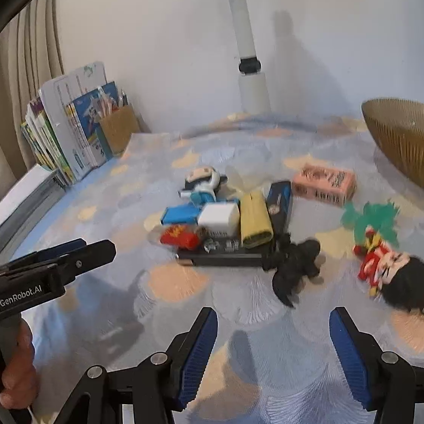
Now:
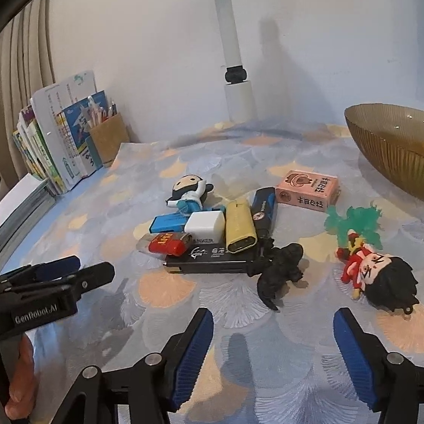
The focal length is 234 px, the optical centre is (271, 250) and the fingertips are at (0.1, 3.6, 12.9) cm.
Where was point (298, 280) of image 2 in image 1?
[314, 276]
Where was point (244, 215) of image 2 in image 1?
[259, 208]
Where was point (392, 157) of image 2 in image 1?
[411, 153]
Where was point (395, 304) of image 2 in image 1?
[411, 304]
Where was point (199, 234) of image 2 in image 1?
[213, 227]
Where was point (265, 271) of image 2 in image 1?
[281, 266]
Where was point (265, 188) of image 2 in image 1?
[280, 182]
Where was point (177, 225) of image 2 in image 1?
[190, 216]
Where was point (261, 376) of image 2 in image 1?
[274, 375]
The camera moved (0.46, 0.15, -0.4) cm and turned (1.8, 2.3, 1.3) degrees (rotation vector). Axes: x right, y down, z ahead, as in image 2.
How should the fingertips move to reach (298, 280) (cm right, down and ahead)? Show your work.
Same point in image 1: (314, 276)
Lens distortion: small
Without the rotation = (314, 276) rotated by (-1.8, -2.3, -1.3) degrees = (305, 282)
Shift in x = 305 - 298 = 7 px, too small to triangulate
Depth by eye ≈ 16.4 cm
Right of the camera = (x - centre x) · depth / focal length = (298 - 271) · 16.4 / 234 = 1.9 cm
Down from the camera = (y - centre y) · depth / focal length = (280 - 250) · 16.4 / 234 = 2.1 cm
Offset = (right, down, depth) - fingertips = (1.9, 2.1, 16.4) - (0.1, 3.6, 12.9) = (1.8, -1.5, 3.5) cm
Between the fingers? no
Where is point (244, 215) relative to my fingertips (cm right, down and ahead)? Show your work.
Same point in image 1: (259, 208)
Lens distortion: small
Without the rotation = (259, 208) rotated by (-1.8, -2.3, -1.3) degrees = (249, 216)
Shift in x = 249 - 244 = 5 px, too small to triangulate
Depth by eye ≈ 19.4 cm
Right of the camera = (x - centre x) · depth / focal length = (244 - 271) · 19.4 / 234 = -2.2 cm
Down from the camera = (y - centre y) · depth / focal length = (215 - 250) · 19.4 / 234 = -2.9 cm
Offset = (right, down, depth) - fingertips = (-2.2, -2.9, 19.4) - (0.1, 3.6, 12.9) = (-2.3, -6.5, 6.5) cm
Between the fingers? no
